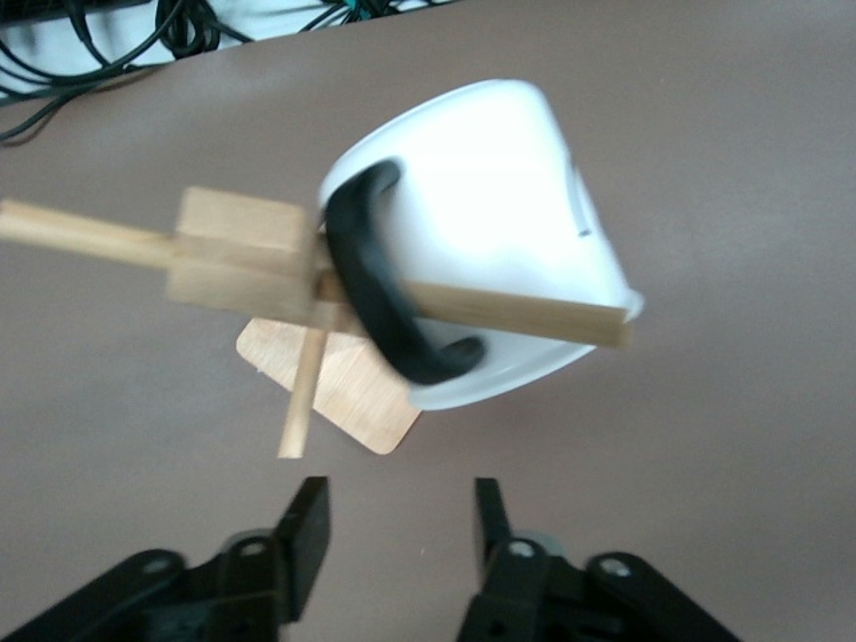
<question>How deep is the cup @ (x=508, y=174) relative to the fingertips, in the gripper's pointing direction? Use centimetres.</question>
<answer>About 0.7 centimetres.</answer>
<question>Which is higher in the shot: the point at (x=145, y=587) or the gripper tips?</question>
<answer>The gripper tips.</answer>
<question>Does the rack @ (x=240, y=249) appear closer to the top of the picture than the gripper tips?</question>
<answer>Yes.</answer>
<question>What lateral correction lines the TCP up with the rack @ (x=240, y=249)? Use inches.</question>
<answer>Left: 1.2 inches.</answer>
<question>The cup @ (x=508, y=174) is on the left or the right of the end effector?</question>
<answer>Right.</answer>
